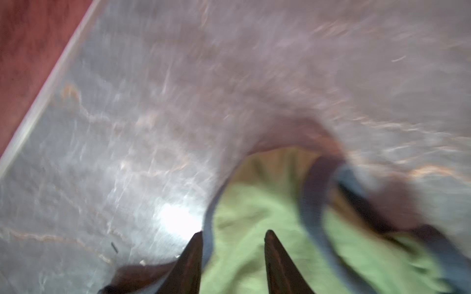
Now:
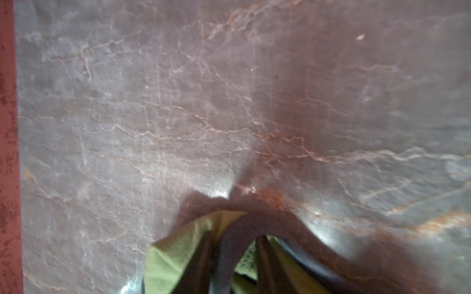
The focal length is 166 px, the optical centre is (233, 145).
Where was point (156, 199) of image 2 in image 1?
[233, 135]
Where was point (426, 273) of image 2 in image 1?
[411, 202]
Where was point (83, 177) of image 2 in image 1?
[155, 103]
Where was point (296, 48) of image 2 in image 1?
[366, 54]
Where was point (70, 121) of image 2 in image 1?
[162, 50]
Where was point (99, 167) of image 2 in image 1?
[180, 97]
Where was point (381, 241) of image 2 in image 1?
[391, 180]
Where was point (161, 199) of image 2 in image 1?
[238, 136]
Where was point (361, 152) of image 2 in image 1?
[389, 122]
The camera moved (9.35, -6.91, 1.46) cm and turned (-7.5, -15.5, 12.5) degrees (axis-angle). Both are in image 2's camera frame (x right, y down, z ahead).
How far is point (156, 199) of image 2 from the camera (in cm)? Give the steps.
Match in image 1: (233, 135)
Lens distortion: small
Corrected for the turn = (233, 135) rotated by (7.5, 15.5, -12.5) degrees = (274, 107)
Shift in x = 274 - 156 = 118 px
Pixels from centre = 274 - 233 = 41 px
Depth = (focal length * move right - pixels from centre * move ahead) / shift = (166 * 9.35 - 41 * 1.46) / 118 = (1552.1 - 59.86) / 118 = 1492.24 / 118 = 12.6 cm
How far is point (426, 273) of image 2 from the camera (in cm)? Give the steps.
Match in image 1: (411, 202)
Lens distortion: small, but non-square pixels can throw off triangulation
Depth ~ 8.4 cm
